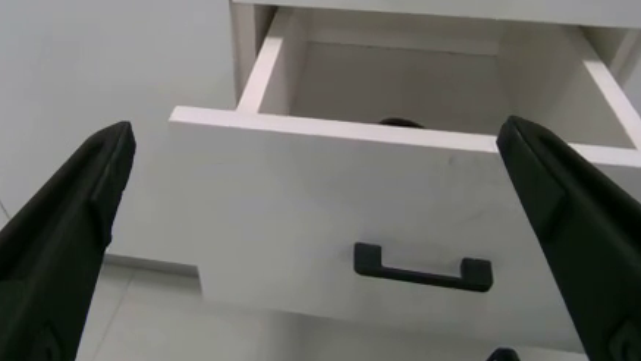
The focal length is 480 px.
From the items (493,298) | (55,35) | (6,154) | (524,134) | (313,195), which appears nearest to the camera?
(524,134)

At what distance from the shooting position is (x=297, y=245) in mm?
384

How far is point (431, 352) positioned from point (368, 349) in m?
0.093

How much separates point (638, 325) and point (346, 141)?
0.761ft

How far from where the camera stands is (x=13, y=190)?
65.1 cm

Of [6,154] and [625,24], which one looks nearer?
[625,24]

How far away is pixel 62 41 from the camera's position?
48.4cm

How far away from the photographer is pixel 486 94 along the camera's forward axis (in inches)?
25.19

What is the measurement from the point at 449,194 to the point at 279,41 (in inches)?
9.08

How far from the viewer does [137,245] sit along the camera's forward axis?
700 millimetres

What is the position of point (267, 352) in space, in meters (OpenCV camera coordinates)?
(-0.079, 0.253, 0.715)

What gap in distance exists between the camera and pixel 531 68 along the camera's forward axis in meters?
0.578

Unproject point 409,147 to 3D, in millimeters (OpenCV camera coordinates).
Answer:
(56, -21, 309)

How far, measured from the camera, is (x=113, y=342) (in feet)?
2.363

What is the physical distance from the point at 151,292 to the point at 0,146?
1.041ft

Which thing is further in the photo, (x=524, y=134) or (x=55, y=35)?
(x=55, y=35)

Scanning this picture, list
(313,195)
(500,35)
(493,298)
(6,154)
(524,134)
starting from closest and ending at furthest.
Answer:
(524,134)
(313,195)
(493,298)
(6,154)
(500,35)

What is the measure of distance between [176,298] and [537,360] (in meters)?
0.565

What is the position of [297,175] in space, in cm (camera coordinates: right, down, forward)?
(-1.7, -0.4, 33.2)

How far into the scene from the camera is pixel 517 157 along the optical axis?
0.129m

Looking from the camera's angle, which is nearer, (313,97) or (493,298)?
(493,298)

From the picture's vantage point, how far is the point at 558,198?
0.109 metres

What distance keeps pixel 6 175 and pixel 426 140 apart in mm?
593
